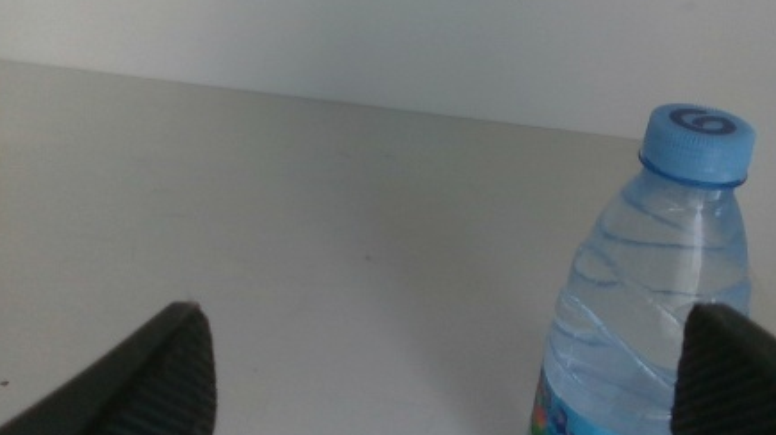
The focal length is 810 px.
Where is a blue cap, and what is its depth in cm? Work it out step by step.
Position in the image: (700, 139)
Opposite edges: (646, 131), (749, 157)
Size in pixels = sqrt((749 - 646)**2 + (157 - 131)**2) = 106 px
Physical size ~ 3.0 cm
Distance from the camera = focal length * physical size / size in pixels = 810 * 3.0 / 106 = 22.9 cm
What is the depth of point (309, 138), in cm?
58.7
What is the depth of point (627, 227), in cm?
25.0
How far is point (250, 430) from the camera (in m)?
0.331
